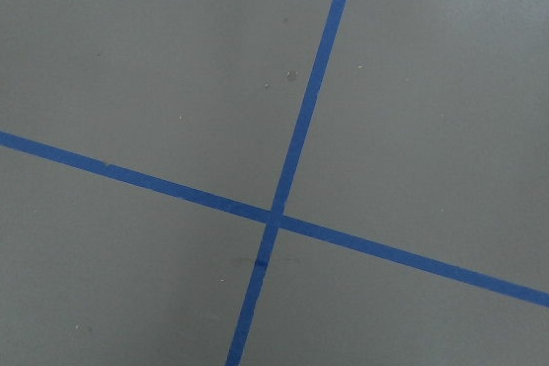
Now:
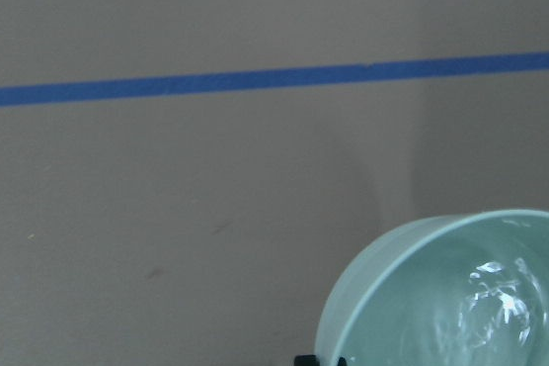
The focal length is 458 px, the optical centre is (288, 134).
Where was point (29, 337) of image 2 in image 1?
out of view
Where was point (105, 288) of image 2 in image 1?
out of view
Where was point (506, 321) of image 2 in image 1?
out of view
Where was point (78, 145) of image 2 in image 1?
out of view
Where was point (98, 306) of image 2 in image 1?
out of view
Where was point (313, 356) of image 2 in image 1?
out of view
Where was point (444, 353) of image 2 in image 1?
out of view
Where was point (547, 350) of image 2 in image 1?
out of view
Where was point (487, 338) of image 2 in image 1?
out of view
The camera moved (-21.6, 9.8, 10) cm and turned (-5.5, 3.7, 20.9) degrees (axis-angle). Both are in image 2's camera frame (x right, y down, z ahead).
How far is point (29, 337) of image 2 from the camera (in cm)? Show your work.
Match in image 1: out of view, so can't triangulate
Depth ≈ 23.3 cm
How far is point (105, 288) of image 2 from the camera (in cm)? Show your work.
Match in image 1: out of view, so can't triangulate
Depth ≈ 23.5 cm
